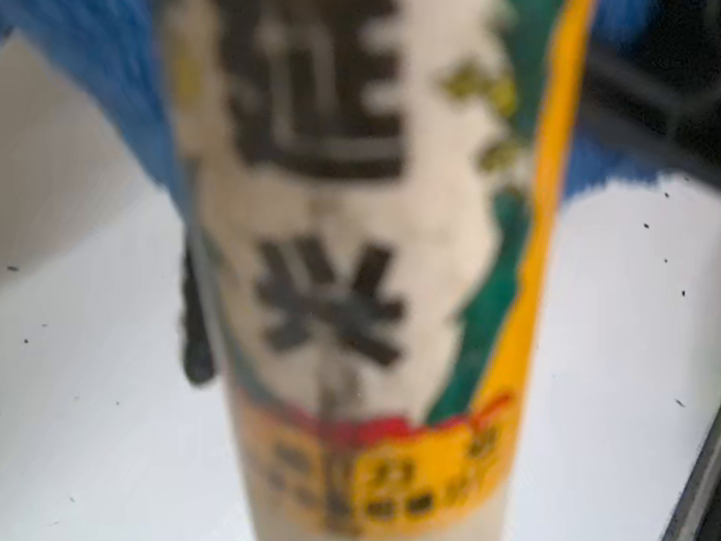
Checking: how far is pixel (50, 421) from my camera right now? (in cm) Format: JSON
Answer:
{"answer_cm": 19.7}
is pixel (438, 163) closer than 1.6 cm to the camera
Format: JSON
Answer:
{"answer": false}
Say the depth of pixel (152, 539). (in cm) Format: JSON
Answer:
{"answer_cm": 20.4}
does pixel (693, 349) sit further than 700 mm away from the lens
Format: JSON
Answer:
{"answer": false}
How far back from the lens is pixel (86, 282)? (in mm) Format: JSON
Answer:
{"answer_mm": 212}
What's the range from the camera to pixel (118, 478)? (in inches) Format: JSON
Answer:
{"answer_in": 8.0}
